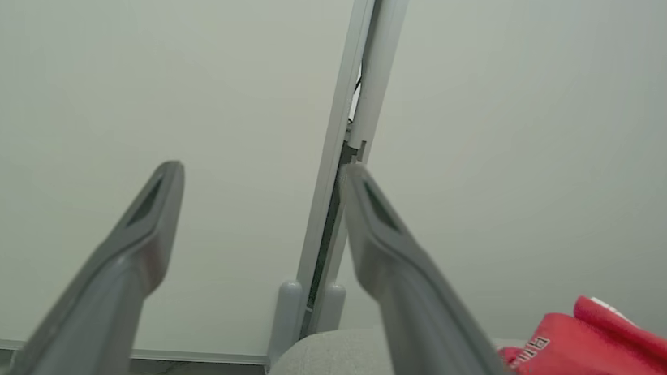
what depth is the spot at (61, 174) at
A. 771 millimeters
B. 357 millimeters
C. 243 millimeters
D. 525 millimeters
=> D
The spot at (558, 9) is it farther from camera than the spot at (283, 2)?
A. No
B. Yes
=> B
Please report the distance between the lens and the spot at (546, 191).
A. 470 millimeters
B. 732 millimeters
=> B
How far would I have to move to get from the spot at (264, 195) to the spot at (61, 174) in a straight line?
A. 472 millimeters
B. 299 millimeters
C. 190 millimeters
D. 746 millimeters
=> B
